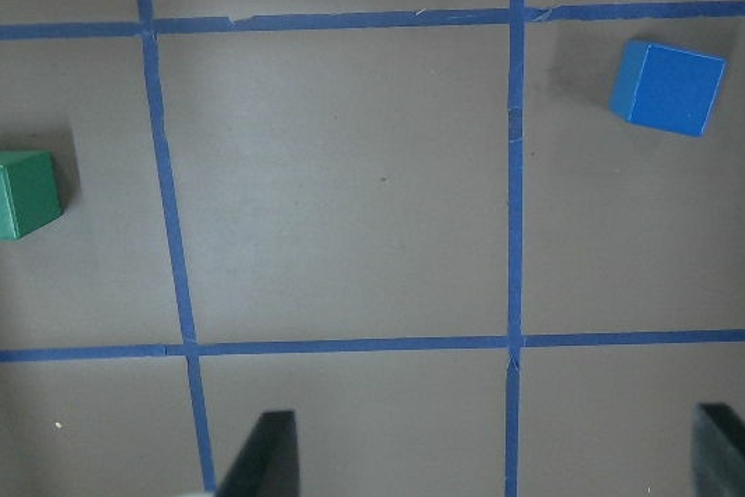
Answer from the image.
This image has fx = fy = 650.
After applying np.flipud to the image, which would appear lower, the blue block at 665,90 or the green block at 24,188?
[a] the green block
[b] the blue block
[b] the blue block

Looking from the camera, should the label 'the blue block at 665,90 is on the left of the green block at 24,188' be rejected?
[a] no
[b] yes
[b] yes

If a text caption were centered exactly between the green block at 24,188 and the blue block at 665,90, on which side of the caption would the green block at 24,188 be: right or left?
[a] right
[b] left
[b] left

